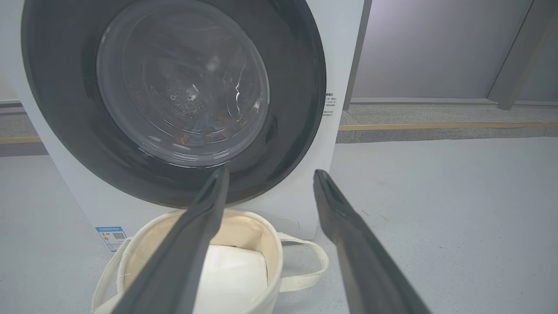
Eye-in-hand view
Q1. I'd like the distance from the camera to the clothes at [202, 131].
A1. 18.0 inches.

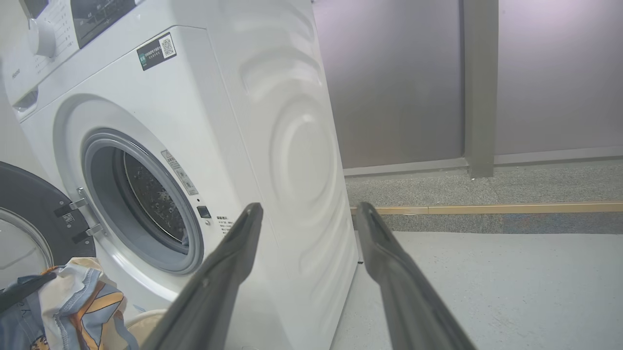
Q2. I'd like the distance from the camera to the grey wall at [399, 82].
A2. 40.6 inches.

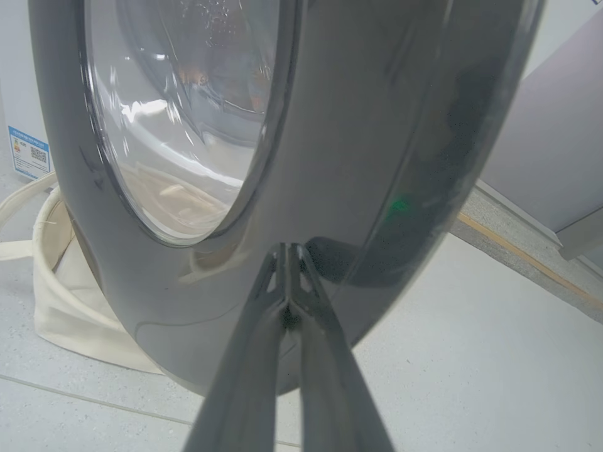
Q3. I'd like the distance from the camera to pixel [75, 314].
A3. 14.2 inches.

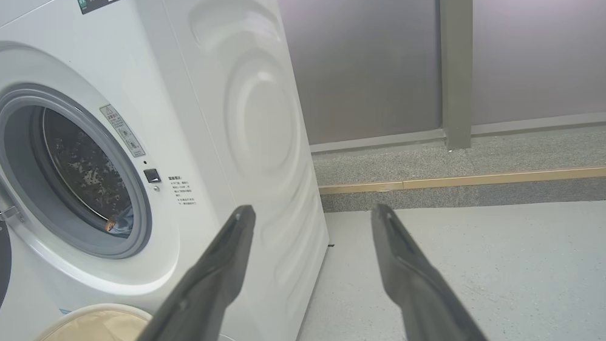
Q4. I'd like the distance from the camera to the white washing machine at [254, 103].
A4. 21.9 inches.

